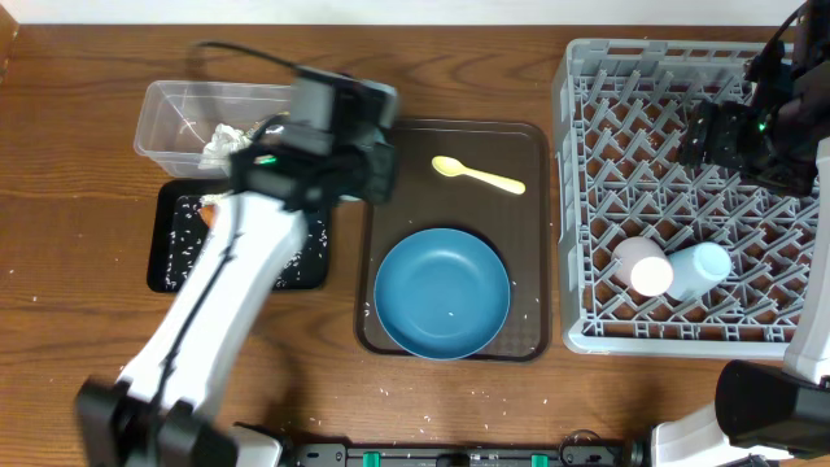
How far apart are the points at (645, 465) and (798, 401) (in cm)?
33.7
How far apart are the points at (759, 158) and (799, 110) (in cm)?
11.3
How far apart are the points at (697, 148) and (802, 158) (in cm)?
10.5
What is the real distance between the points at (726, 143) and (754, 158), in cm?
3.0
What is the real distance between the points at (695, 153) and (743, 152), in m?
0.046
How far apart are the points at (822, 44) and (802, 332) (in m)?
0.237
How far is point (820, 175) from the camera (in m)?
0.441
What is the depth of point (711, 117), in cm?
60.0
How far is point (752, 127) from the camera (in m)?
0.553
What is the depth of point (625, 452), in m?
0.728
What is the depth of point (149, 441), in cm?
44.7
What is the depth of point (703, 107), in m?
0.601
